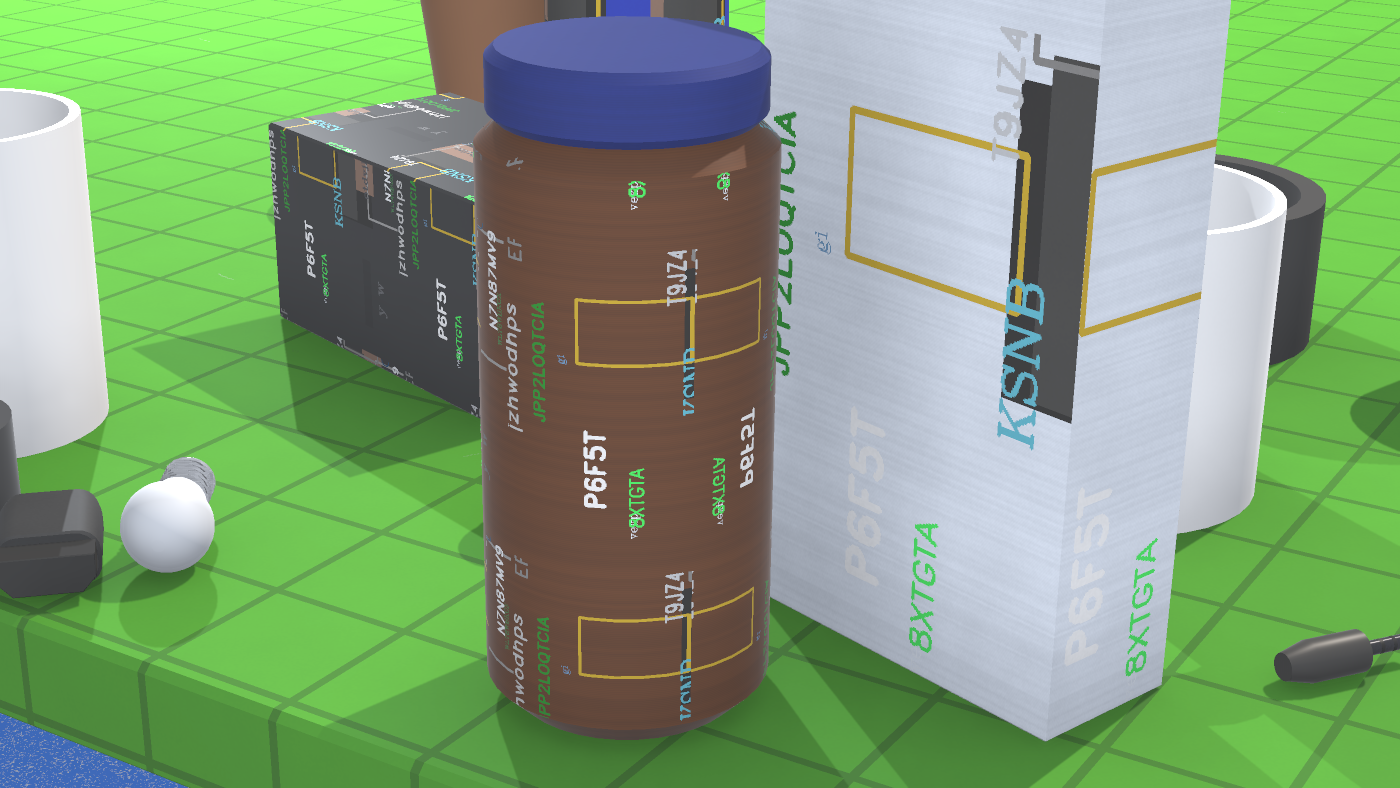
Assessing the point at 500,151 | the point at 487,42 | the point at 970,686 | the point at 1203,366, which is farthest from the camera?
the point at 487,42

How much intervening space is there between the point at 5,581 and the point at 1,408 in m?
0.063

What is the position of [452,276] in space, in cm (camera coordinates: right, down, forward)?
(-7.2, -3.4, 62.5)

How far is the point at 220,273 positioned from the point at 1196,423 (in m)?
0.365

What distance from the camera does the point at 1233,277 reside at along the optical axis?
542 millimetres

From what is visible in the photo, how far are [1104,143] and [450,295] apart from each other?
0.262 m

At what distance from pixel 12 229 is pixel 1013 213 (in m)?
0.290

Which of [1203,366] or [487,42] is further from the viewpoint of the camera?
[487,42]

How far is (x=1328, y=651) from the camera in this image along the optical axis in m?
0.485

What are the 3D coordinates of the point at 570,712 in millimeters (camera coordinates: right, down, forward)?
(-28, 68, 456)

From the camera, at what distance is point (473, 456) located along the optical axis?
23.89 inches

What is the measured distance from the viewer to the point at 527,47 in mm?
428

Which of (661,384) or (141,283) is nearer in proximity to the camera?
(661,384)

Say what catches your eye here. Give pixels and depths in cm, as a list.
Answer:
- jar [627, 369]: 42.5 cm

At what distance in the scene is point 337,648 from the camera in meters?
0.500

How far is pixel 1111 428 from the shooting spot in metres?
0.445

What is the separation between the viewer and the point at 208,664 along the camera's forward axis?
0.492 meters

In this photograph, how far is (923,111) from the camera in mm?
447
